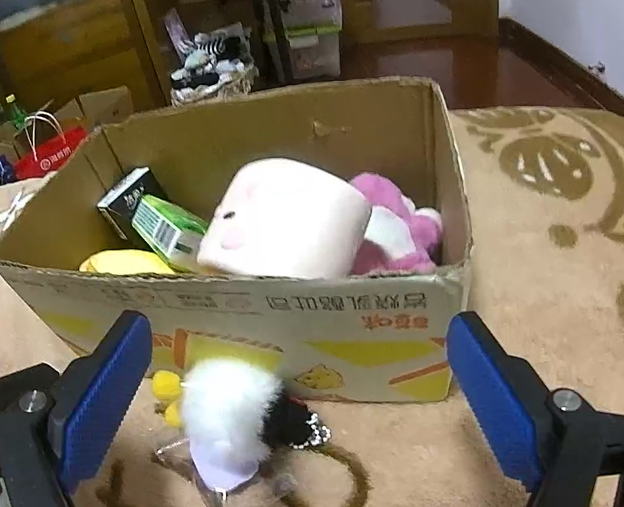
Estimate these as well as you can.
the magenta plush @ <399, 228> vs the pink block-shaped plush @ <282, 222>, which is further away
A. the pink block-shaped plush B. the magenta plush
B

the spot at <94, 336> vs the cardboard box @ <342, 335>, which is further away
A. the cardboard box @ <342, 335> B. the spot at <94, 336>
B

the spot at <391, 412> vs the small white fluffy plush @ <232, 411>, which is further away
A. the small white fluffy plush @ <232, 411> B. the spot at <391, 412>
B

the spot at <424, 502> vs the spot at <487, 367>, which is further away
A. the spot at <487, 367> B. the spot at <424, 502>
B

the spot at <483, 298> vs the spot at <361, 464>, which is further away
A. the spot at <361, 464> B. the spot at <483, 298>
B

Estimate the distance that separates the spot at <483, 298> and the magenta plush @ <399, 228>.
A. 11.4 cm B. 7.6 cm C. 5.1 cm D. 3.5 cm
B

